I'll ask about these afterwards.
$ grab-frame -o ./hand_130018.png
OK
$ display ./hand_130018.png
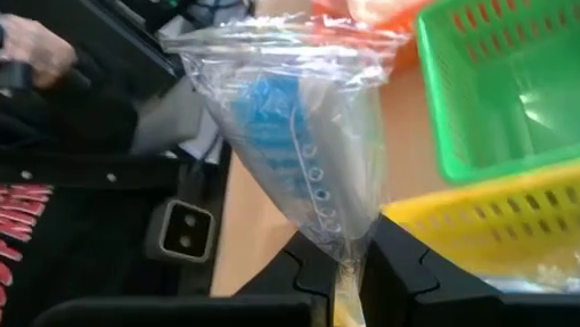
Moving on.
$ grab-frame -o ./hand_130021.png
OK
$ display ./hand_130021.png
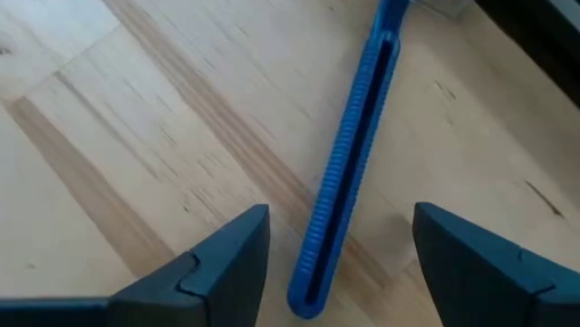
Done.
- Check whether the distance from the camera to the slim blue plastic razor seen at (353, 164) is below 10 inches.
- Yes
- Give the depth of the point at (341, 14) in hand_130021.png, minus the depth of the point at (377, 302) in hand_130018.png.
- 1.5 inches
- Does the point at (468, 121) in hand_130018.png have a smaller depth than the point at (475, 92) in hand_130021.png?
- No
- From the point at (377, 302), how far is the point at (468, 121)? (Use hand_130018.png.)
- Roughly 6.4 inches
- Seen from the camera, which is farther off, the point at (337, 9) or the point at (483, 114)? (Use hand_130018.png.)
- The point at (337, 9)
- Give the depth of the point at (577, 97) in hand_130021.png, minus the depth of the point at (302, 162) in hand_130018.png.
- 1.6 inches
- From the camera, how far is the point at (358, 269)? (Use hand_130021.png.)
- Roughly 4.1 inches
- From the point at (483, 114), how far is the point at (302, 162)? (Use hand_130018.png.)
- Roughly 7.4 inches
